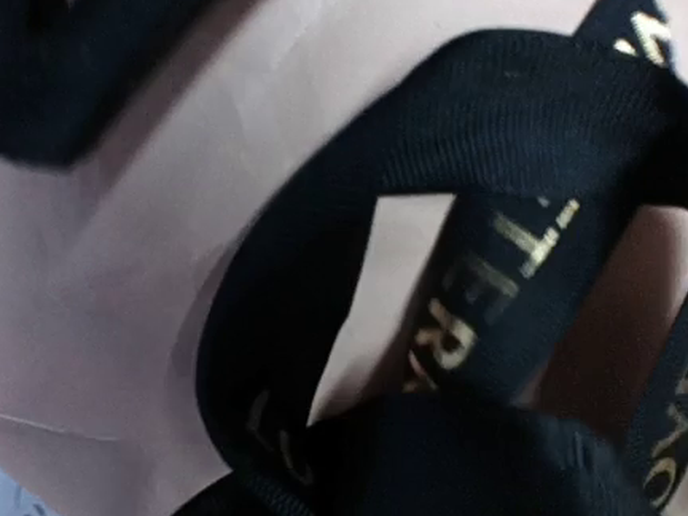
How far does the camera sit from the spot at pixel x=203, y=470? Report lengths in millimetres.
99 millimetres

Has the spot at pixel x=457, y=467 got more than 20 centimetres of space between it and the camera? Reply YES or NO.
NO

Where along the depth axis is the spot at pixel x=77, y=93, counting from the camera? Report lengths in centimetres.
5 centimetres

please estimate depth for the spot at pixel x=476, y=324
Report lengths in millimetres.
97 millimetres

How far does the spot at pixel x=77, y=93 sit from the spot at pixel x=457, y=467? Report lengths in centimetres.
7 centimetres

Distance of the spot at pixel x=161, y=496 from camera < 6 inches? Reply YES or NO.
YES

